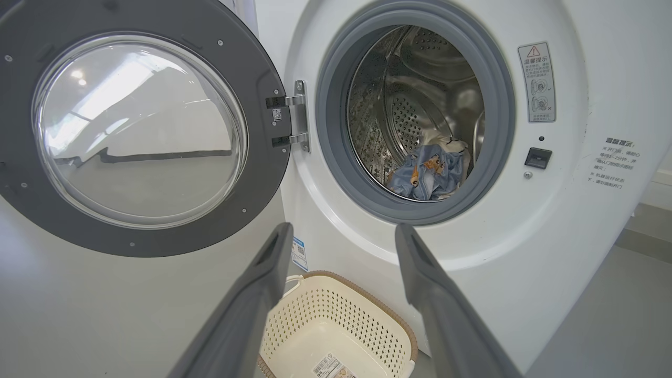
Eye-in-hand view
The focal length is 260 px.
I want to know how far the point at x=541, y=13 is from the camera. [centimeters] Roughly is fine.
Answer:
22 centimeters.
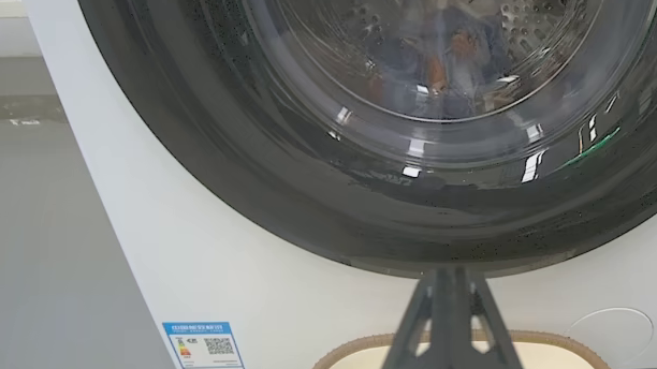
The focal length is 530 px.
I want to know how far the point at x=311, y=30 is from the camera. [centimeters] Roughly is fine.
Answer:
39 centimeters.
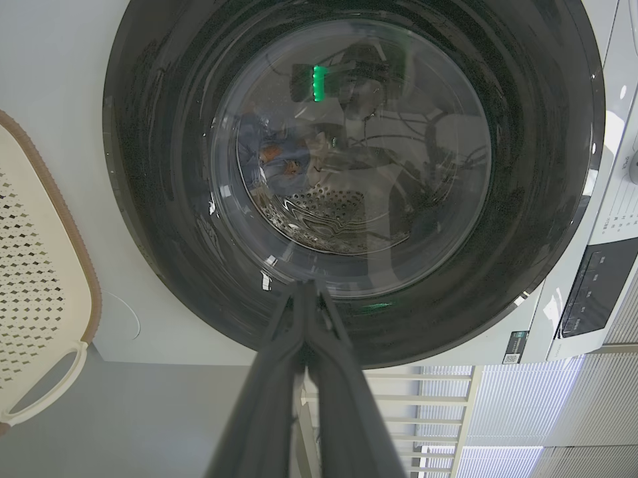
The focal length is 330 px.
I want to know how far the point at x=493, y=112 is from the camera. [centimeters] Roughly is fine.
Answer:
28 centimeters.
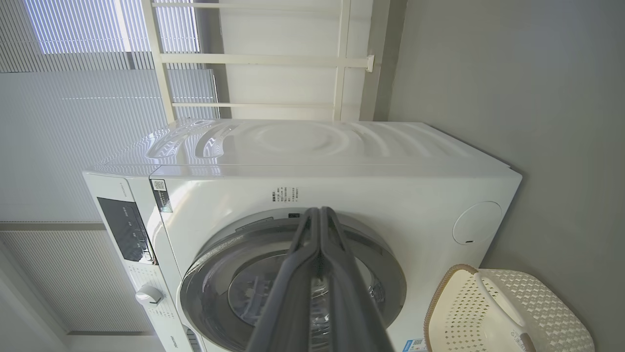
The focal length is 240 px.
I want to know how far the point at x=83, y=66 is from the camera. [centimeters] Roughly is fine.
Answer:
100 centimeters.
